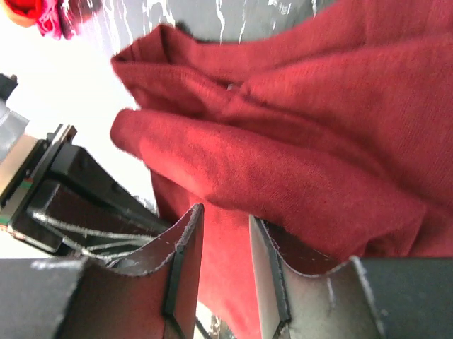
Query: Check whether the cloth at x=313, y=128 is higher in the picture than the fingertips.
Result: yes
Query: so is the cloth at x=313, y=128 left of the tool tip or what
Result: no
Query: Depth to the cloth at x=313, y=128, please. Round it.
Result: 5 inches
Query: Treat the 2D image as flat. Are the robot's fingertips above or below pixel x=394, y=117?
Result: below
